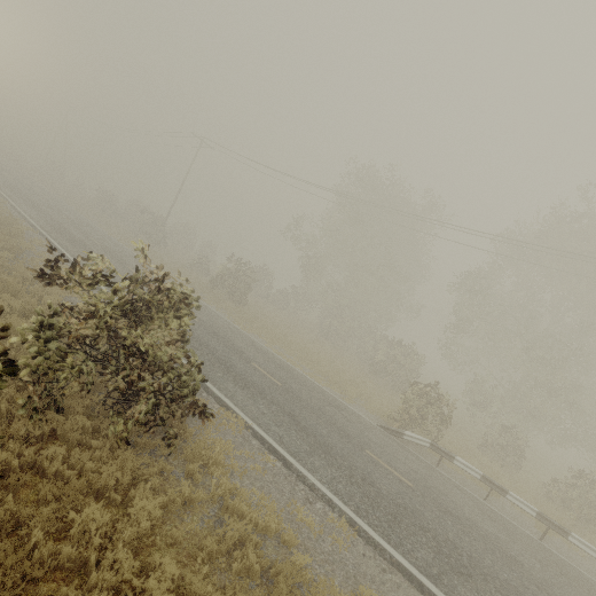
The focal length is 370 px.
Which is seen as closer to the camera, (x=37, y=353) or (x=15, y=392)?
(x=37, y=353)

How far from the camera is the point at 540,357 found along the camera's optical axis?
21.4 meters

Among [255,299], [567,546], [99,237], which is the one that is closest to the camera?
[567,546]

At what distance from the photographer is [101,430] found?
717 centimetres

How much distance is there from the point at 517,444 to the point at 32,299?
22.0m

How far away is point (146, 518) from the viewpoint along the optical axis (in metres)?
5.39

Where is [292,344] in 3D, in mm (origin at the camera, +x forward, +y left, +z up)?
(22615, 338, -2978)

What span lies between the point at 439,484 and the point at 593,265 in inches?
750

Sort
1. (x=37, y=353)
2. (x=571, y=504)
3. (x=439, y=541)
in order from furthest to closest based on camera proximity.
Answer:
(x=571, y=504) → (x=439, y=541) → (x=37, y=353)

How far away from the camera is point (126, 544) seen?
4999mm

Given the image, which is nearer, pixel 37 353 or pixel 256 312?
pixel 37 353

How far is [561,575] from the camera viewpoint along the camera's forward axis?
9917 millimetres

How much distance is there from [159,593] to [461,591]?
6.42 meters

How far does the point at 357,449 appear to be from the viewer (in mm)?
11679

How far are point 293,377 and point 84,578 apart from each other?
1202 cm

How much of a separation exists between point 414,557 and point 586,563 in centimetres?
948

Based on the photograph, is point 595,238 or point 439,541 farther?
point 595,238

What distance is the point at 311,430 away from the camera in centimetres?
1150

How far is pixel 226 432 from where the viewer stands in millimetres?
9452

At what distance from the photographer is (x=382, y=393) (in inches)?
841

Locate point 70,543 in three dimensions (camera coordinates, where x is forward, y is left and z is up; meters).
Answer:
(4.69, 3.07, -3.32)

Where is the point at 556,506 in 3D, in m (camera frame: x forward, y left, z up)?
(16.49, -11.92, -9.67)
